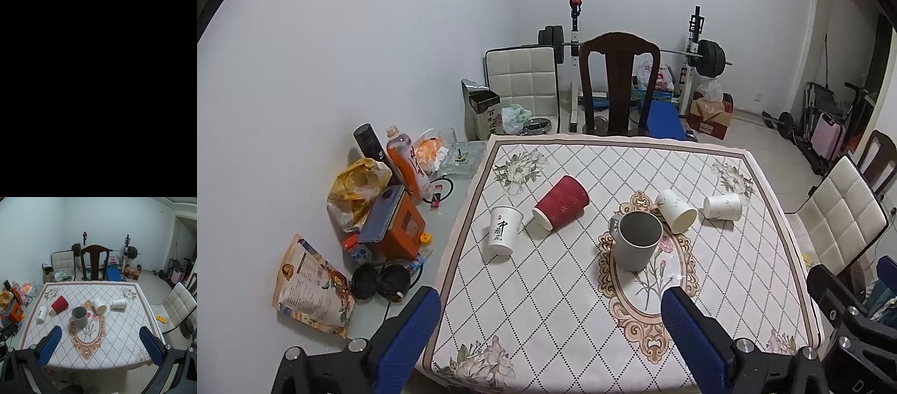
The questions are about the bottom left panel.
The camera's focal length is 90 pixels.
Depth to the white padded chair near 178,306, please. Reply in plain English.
Approximately 0.79 meters.
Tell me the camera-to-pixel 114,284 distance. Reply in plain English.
Around 0.85 meters.
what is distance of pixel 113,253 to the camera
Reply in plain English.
About 2.30 meters from the camera.
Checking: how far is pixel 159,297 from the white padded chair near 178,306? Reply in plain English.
It's about 1.14 meters.
